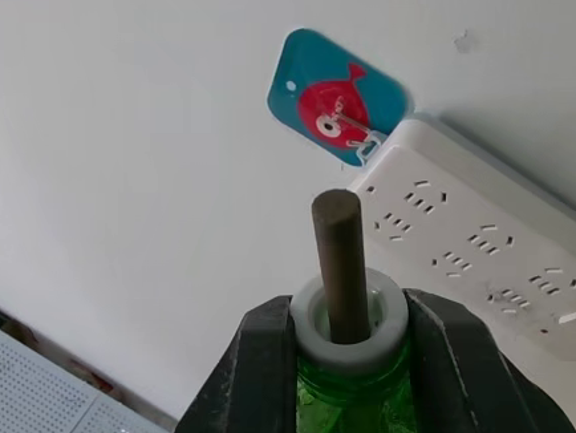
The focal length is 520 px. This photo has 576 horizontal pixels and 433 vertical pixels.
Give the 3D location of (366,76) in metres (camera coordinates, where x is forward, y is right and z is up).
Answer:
(0.235, 0.035, 0.062)

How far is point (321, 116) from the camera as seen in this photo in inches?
10.39

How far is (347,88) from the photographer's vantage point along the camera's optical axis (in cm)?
24.5

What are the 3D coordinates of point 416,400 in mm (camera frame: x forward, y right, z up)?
(84, 21, -31)

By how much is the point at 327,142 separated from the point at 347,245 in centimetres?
20.7

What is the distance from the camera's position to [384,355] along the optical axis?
0.08 meters

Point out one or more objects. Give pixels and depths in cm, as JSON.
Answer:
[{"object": "green liquid bottle", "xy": [360, 429], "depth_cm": 9.0}]

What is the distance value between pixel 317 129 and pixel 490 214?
0.10m

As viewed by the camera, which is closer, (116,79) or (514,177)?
(514,177)

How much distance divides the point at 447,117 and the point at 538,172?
4.8 centimetres

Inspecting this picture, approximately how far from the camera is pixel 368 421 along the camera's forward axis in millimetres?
89

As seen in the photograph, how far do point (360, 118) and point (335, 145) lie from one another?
2.6 centimetres

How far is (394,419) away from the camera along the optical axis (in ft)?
0.29

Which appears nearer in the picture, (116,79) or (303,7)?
(303,7)

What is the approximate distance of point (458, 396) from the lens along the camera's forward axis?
65mm

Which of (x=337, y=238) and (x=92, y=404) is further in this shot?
(x=92, y=404)

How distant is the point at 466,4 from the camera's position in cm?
19.2

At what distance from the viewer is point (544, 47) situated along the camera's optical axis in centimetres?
18.9
